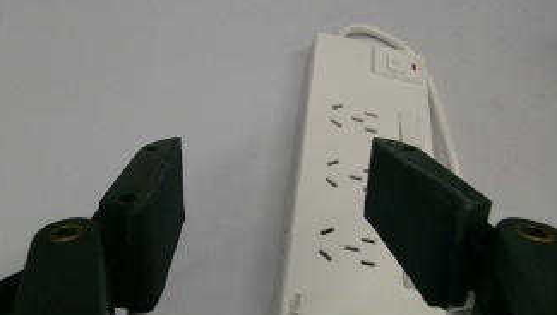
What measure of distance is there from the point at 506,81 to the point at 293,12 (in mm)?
189

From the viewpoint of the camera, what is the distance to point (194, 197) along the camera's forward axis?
22.4 cm

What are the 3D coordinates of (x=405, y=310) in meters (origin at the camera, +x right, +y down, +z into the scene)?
(0.063, 0.077, 0.190)

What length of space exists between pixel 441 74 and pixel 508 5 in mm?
147

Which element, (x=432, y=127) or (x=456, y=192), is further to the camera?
(x=432, y=127)

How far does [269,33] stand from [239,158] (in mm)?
123

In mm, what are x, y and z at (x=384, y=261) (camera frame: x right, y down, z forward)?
(56, 55, 201)

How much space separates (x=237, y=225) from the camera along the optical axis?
221mm

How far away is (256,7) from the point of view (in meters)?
0.32

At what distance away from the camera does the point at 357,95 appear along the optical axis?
10.21 inches

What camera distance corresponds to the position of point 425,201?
3.44 inches

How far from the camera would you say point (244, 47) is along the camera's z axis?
29.5 centimetres

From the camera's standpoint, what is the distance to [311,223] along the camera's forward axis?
20.4 cm

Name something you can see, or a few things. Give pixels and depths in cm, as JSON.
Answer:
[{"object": "power strip", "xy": [353, 206], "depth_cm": 21.5}]

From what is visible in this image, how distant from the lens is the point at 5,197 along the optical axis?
0.659 feet

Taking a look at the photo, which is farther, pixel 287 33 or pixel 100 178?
pixel 287 33

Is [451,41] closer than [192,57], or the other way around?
[192,57]

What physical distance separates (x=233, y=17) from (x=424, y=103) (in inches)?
6.50
